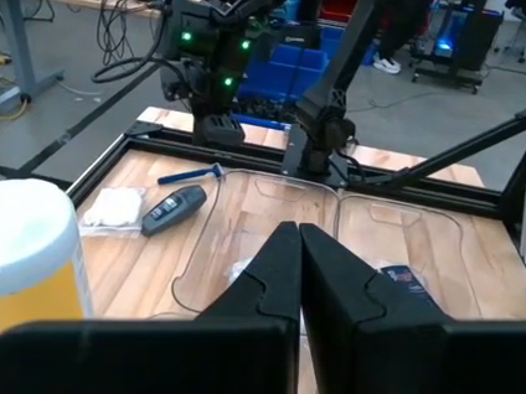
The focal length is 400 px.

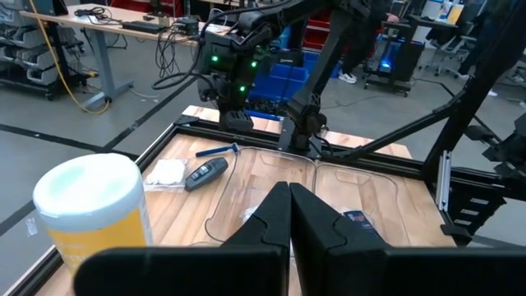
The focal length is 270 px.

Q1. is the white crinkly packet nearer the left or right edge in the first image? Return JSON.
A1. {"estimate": "left"}

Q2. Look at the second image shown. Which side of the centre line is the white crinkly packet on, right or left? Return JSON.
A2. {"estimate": "left"}

